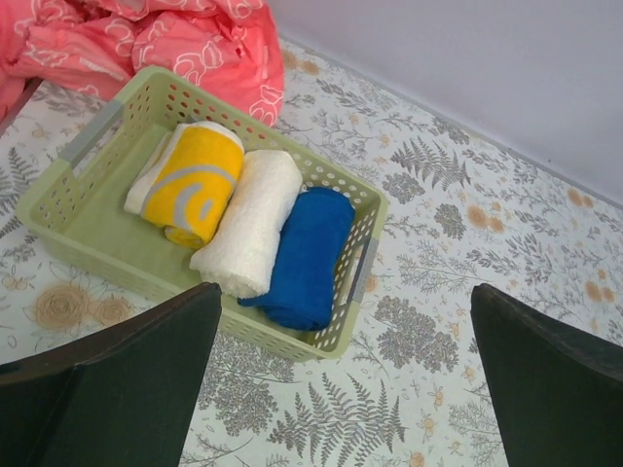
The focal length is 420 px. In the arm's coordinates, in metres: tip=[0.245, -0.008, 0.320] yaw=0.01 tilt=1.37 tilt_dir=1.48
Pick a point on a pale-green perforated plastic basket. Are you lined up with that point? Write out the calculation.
Pale-green perforated plastic basket: pixel (113, 263)
Spot straight below the gripper: (207, 392)
Offset right in the picture ≈ -0.099 m
Offset up in the picture ≈ 0.086 m
Picture right, in the arm's axes = (cos(yaw), sin(yaw)) = (cos(0.01), sin(0.01)) = (1.000, 0.010)
Picture up, in the arm's axes = (-sin(yaw), cos(yaw)) = (-0.010, 1.000)
Move = offset right · picture right + offset up · picture up = -0.099 · (1.000, 0.010) + 0.086 · (-0.010, 1.000) = (-0.100, 0.085) m
Goal = tip + move = (0.245, -0.008) + (-0.100, 0.085) = (0.145, 0.077) m
Length of the move = √((-0.100)² + 0.085²) = 0.131 m
Lined up (within 0.02 m)? 0.131 ≥ 0.02, so no
